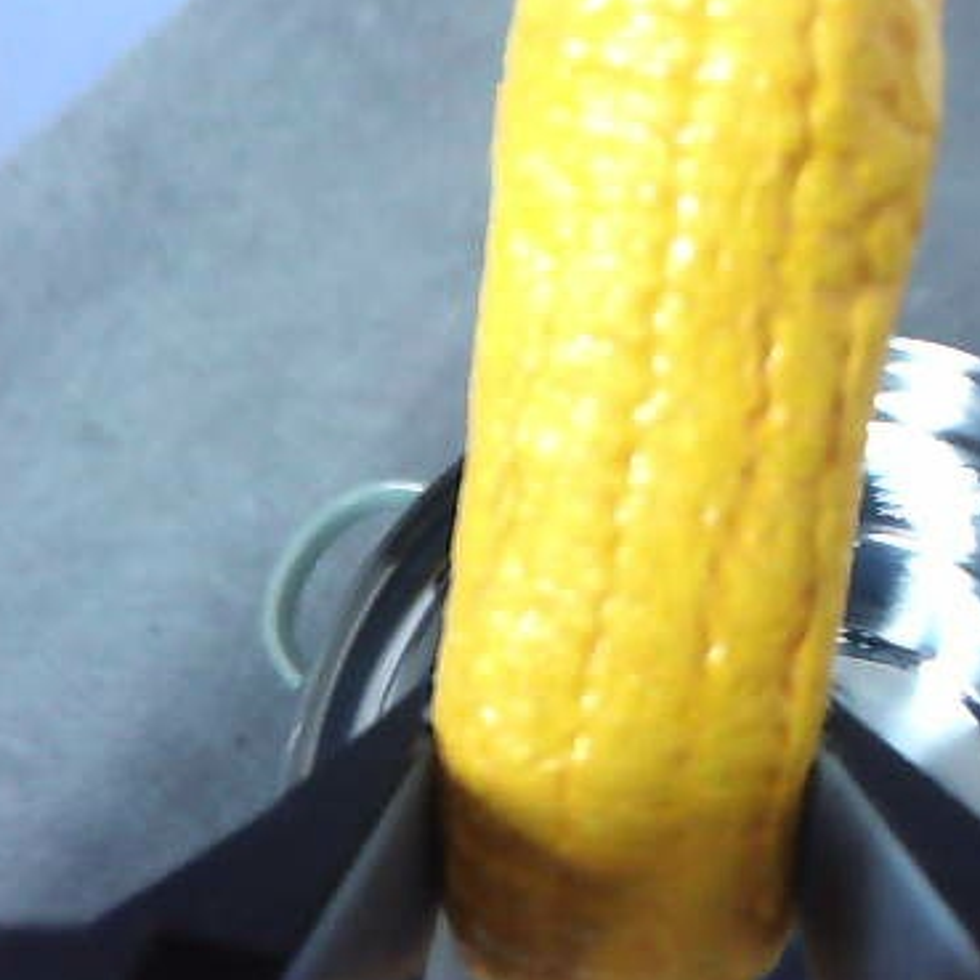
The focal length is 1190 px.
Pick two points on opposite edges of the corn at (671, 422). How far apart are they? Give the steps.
True size: about 3.3 cm
Edge pixels: (475, 402), (860, 443)
Apparent size = sqrt((860 - 475)^2 + (443 - 402)^2) = 387 px
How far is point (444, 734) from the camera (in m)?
0.11
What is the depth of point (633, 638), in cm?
9.9
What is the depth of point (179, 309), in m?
0.59
